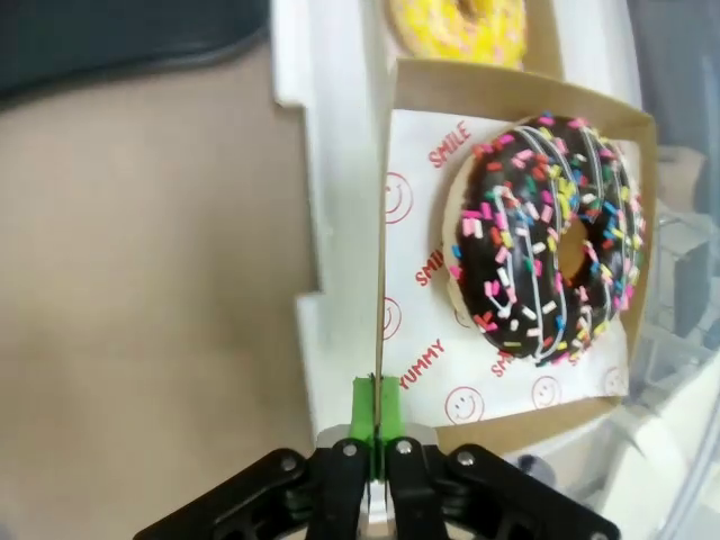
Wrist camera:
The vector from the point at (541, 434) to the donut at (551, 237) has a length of 9cm.
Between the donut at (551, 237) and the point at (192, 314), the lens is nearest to the donut at (551, 237).
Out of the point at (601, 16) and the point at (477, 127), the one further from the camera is the point at (601, 16).
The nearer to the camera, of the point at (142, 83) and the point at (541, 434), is the point at (541, 434).
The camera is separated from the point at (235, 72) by 20cm.
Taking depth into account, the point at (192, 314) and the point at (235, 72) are 14cm apart.
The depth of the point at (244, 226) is 22cm.
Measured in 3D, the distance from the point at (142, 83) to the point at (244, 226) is 10cm.
